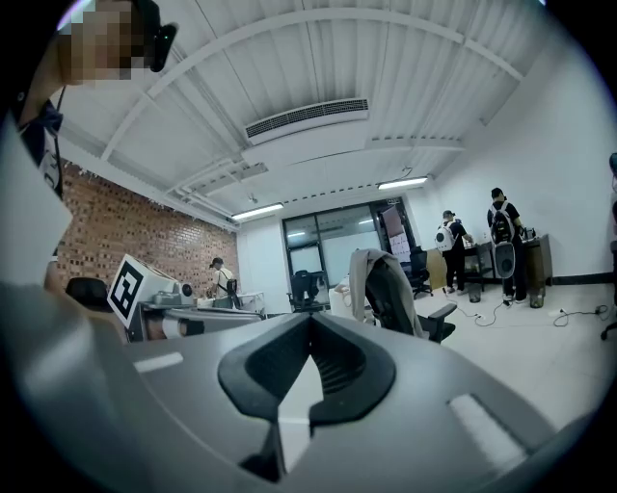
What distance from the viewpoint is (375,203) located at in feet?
12.76

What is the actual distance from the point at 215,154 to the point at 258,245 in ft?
8.12

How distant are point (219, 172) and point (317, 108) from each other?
75.31 inches

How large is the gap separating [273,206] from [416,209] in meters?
3.58

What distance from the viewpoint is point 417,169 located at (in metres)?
2.88

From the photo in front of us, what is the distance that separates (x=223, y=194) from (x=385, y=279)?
10.557 ft

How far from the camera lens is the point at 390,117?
153.8 centimetres

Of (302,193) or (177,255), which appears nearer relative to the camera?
(177,255)

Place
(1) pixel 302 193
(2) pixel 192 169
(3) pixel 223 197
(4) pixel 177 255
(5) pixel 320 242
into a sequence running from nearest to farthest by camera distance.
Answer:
(2) pixel 192 169
(4) pixel 177 255
(3) pixel 223 197
(1) pixel 302 193
(5) pixel 320 242

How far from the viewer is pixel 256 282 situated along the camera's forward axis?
3.59m

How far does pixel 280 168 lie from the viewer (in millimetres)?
2401

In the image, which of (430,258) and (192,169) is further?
(430,258)

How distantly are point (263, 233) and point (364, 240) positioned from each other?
107.22 inches

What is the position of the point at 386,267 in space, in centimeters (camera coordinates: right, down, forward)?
(44.6, 14.2, 82.2)

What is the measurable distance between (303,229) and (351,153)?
94.76 inches

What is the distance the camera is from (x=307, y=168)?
100.50 inches

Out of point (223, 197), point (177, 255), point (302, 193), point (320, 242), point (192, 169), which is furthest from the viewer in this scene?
point (320, 242)

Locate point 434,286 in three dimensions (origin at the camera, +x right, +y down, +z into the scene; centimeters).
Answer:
(293.7, 103.0, 284.3)

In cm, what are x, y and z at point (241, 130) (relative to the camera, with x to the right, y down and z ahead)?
(-90.0, -144.7, 147.8)

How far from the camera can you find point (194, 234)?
2.49 metres

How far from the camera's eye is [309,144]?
1608 mm

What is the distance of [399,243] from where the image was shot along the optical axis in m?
3.88

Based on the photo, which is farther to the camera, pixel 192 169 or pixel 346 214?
pixel 346 214
